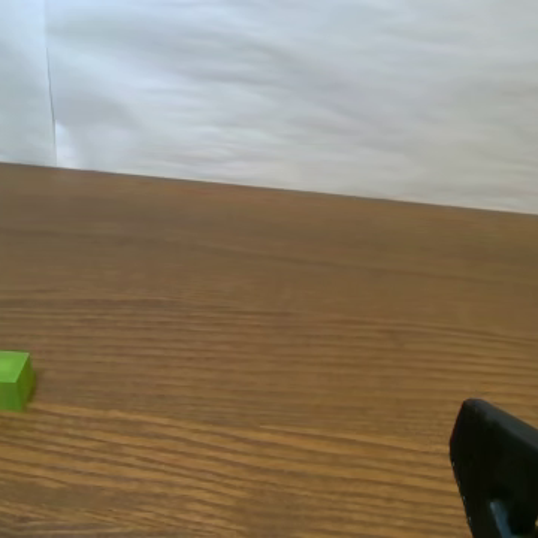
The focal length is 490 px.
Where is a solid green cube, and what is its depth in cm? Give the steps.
Pixel: (5, 378)
Opposite edges: (3, 408), (6, 351)
Apparent span = √((6 − 3)² + (408 − 351)²) = 57 px
Physical span ≈ 3.5 cm
Distance = focal length × physical span / apparent span = 490 × 3.5 / 57 = 30.1 cm
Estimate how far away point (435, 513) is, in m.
0.270
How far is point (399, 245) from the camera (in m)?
0.534
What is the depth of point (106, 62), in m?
0.566
